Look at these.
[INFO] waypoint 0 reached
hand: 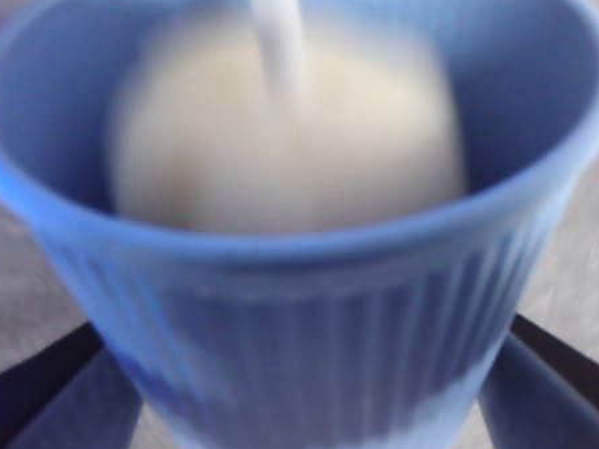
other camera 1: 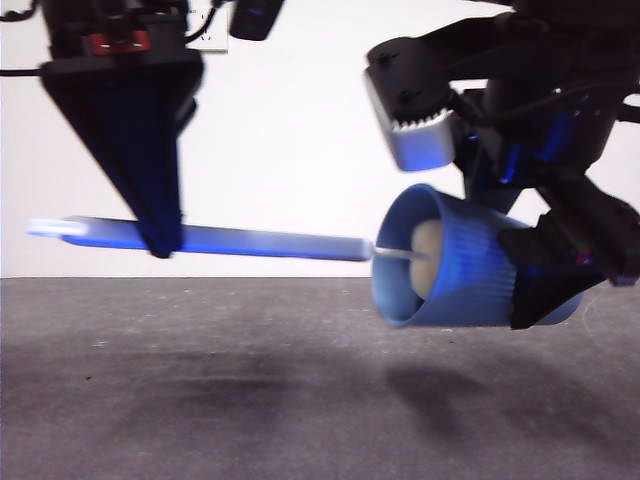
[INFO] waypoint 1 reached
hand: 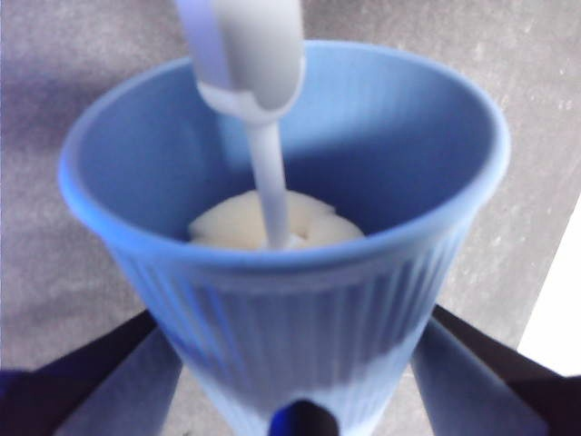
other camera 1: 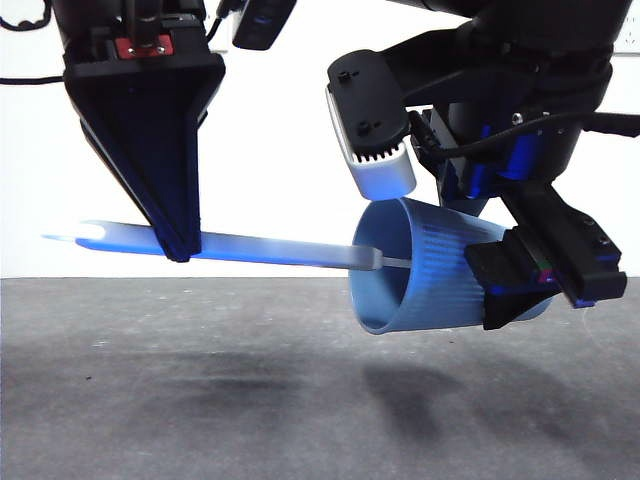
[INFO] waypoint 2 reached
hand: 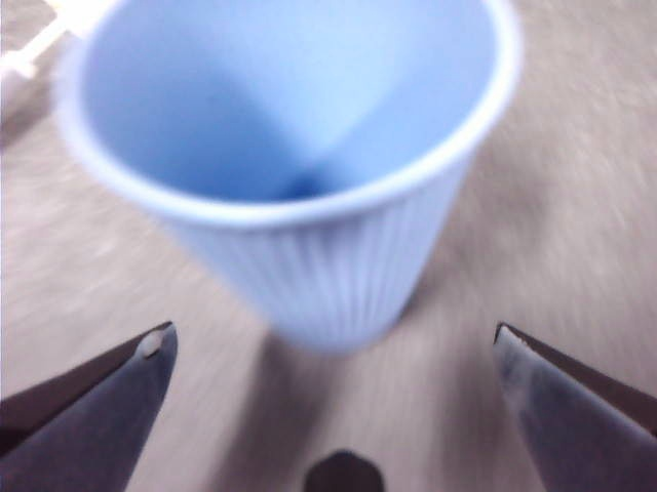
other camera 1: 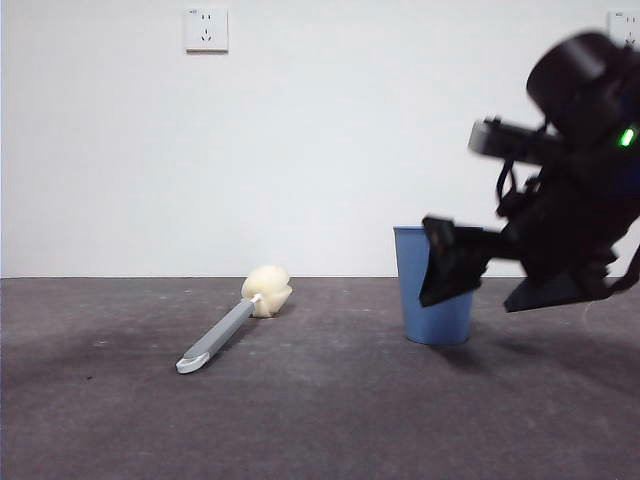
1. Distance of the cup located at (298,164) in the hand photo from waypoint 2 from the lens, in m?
About 0.143m
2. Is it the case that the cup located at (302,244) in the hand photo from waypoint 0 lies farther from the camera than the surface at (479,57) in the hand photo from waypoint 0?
No
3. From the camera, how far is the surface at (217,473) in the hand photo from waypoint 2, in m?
About 0.053m
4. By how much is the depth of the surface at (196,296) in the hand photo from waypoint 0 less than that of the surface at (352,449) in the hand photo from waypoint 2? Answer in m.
0.087m
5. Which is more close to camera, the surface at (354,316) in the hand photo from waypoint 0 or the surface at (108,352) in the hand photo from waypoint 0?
The surface at (354,316) in the hand photo from waypoint 0
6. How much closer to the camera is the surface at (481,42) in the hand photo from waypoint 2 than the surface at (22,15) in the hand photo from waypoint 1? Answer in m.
0.029m
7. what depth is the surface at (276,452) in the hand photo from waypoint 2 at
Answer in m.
About 0.075m
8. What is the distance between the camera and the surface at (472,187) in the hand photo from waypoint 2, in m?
About 0.196m
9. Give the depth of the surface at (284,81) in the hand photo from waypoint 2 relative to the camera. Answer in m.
About 0.121m
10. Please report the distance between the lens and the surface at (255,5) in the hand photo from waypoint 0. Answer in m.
About 0.112m
